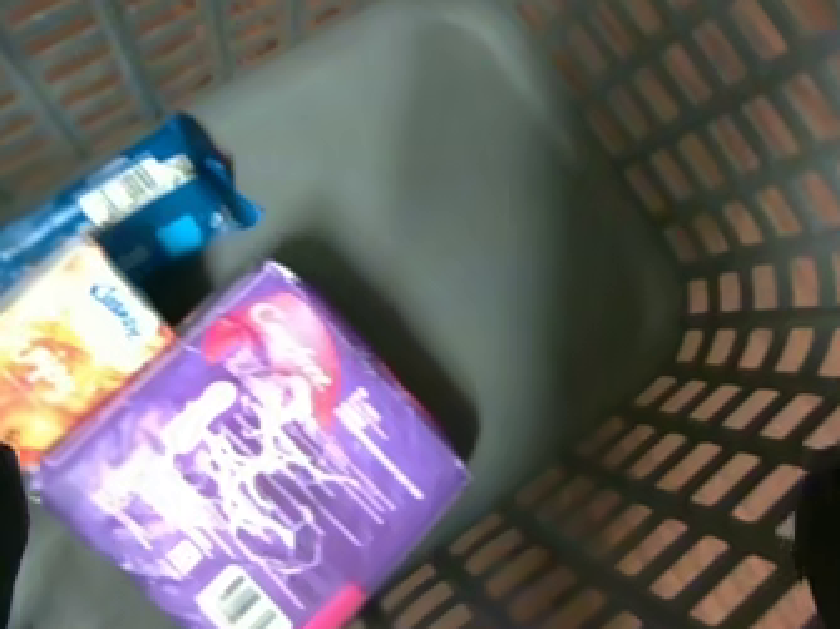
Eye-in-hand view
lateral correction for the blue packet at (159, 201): left
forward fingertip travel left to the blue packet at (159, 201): 24.3 cm
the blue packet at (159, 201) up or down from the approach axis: down
